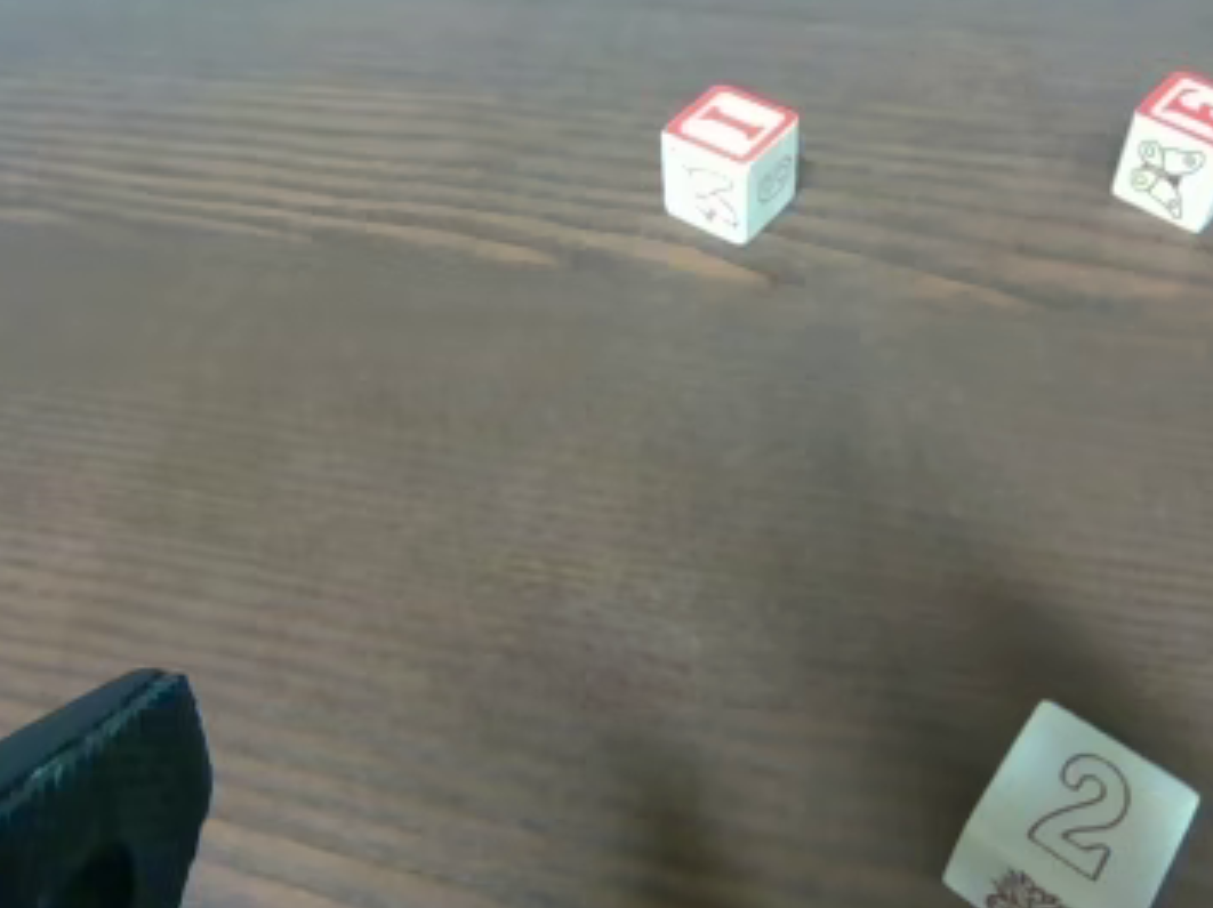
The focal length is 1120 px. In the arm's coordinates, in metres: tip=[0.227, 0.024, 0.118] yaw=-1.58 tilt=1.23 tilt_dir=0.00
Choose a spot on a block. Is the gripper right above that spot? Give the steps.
Block: at (731, 145)
Going straight down, the gripper lands: below the image
Error right in the image: about 0.006 m
Error up in the image: about 0.216 m
Image right, in the arm's axes = (cos(yaw), sin(yaw)) = (cos(-1.58), sin(-1.58)) = (-0.009, -1.000)
Image up, in the arm's axes = (-sin(yaw), cos(yaw)) = (1.000, -0.009)
Move = error right * image right + error up * image up = 0.006 * (-0.009, -1.000) + 0.216 * (1.000, -0.009) = (0.216, -0.008) m
New position = tip + move = (0.227, 0.024) + (0.216, -0.008) = (0.443, 0.016) m
Length of the move = sqrt(0.216^2 + (-0.008)^2) = 0.216 m
Lined up (within 0.02 m)? 0.216 >= 0.02, so no
